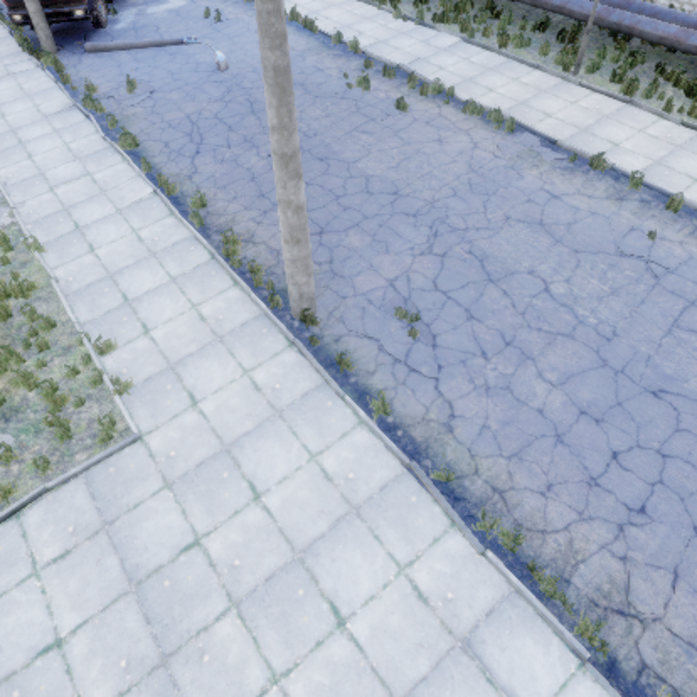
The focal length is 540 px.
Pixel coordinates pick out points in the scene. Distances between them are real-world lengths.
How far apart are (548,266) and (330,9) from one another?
15376 millimetres

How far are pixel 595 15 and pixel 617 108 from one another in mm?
3913

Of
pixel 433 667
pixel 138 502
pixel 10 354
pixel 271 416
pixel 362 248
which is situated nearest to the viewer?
pixel 433 667

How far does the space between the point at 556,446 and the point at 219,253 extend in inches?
292

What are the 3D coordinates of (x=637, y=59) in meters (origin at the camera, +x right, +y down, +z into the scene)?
(8.63, -8.72, 15.83)

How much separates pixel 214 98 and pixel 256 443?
11834 millimetres

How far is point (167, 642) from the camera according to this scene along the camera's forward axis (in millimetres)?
7149

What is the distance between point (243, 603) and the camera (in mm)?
7416

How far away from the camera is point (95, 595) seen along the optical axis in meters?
7.45

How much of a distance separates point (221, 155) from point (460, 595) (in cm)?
1141

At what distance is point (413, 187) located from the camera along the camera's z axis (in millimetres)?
12681

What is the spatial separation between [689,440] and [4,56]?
77.6 feet

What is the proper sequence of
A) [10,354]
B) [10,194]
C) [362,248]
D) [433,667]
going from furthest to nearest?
[10,194]
[362,248]
[10,354]
[433,667]

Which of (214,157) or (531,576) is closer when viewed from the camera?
(531,576)

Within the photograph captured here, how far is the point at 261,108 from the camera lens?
1516 centimetres

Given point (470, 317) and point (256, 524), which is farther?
point (470, 317)

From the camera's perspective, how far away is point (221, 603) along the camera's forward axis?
24.3 feet

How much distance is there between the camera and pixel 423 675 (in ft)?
23.0

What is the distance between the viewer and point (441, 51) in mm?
17156

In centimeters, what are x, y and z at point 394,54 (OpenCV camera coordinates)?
(154, -985, 1704)

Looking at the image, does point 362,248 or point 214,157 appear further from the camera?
point 214,157

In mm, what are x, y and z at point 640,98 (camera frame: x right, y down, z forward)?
(8155, -7071, 14943)

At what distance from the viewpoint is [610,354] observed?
31.9 ft
